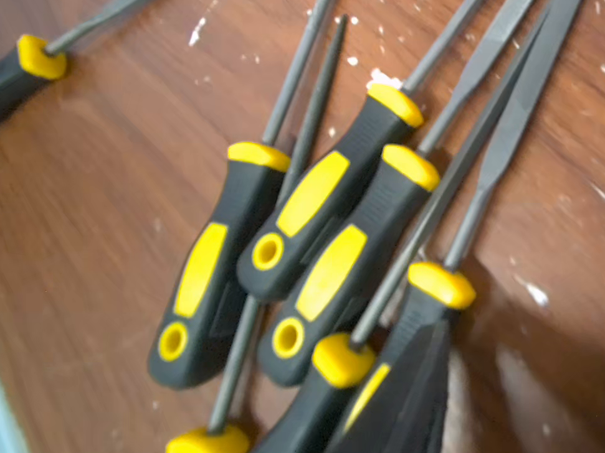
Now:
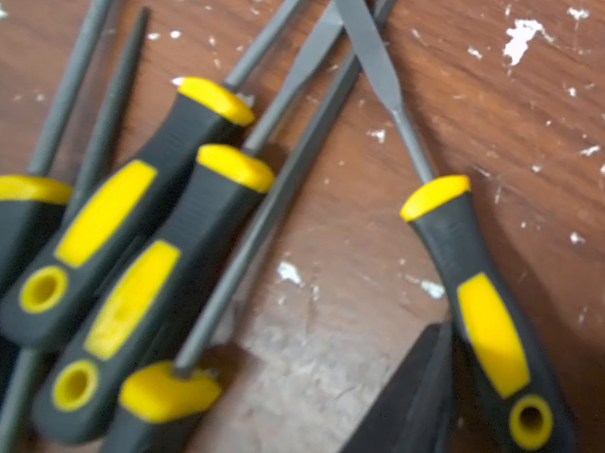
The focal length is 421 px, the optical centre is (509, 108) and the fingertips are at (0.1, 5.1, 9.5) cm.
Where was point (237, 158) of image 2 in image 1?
[412, 158]
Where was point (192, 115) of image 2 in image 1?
[377, 115]
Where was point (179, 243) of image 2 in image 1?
[366, 229]
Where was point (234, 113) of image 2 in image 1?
[409, 116]
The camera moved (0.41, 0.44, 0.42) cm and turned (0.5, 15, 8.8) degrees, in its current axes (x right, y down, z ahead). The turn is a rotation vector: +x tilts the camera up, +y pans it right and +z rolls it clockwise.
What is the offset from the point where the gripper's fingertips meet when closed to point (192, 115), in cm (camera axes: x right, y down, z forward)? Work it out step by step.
In image 1: (377, 115)
Lens distortion: small, but non-square pixels can throw off triangulation
Estimated depth ≈ 10.8 cm
Right of the camera = (x - centre x) * depth / focal length = (192 - 509) * 10.8 / 421 = -8.1 cm
Down from the camera = (y - centre y) * depth / focal length = (115 - 108) * 10.8 / 421 = 0.2 cm
Offset = (right, down, depth) - fingertips = (-8.1, 0.2, 10.8) - (0.1, 5.1, 9.5) = (-8.2, -4.9, 1.3) cm
Between the fingers? no
